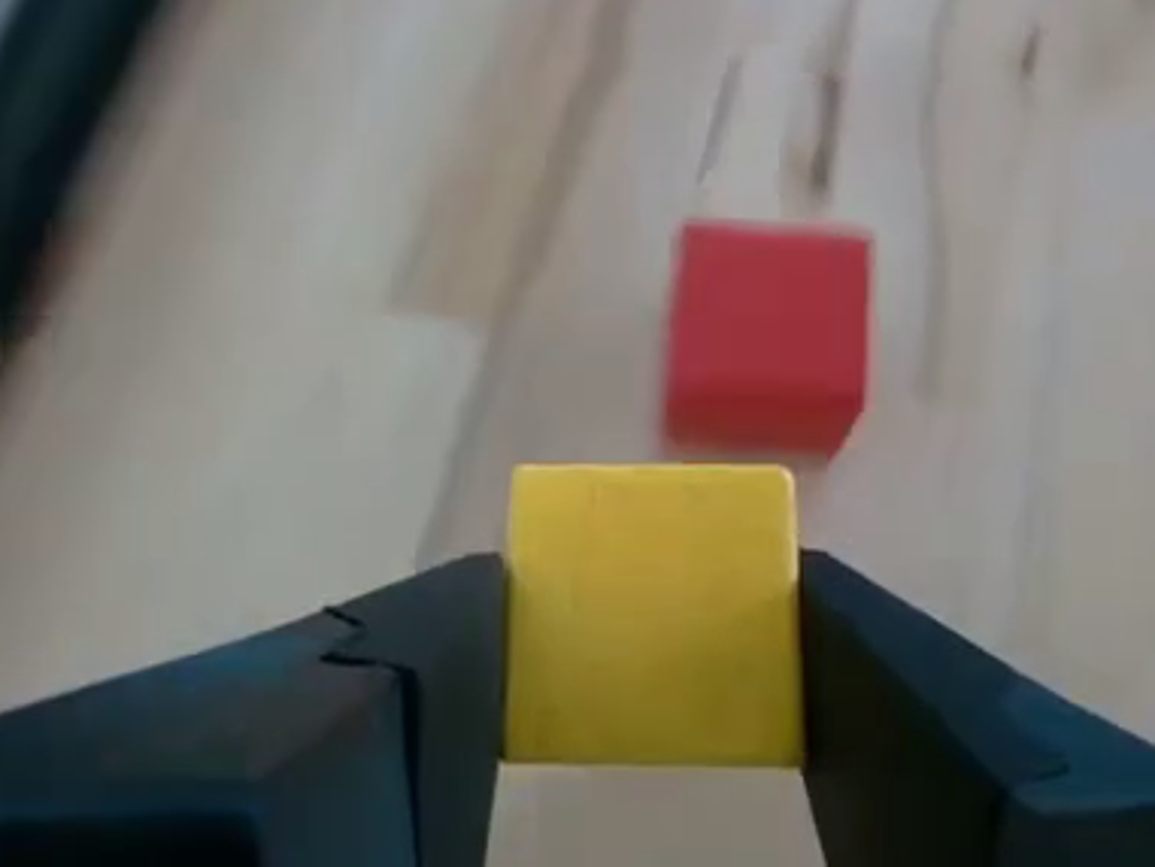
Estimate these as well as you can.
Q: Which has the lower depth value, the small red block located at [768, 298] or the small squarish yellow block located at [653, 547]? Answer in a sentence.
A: Weighing the small red block located at [768, 298] against the small squarish yellow block located at [653, 547] for camera distance, the nearer is the small squarish yellow block.
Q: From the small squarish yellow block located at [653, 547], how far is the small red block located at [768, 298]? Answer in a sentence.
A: A straight line from the small squarish yellow block located at [653, 547] to the small red block located at [768, 298] would be 6.6 cm long.
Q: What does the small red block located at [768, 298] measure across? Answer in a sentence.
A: Edge to edge, the small red block located at [768, 298] spans 2.9 cm.
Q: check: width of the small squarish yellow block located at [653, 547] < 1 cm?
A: no
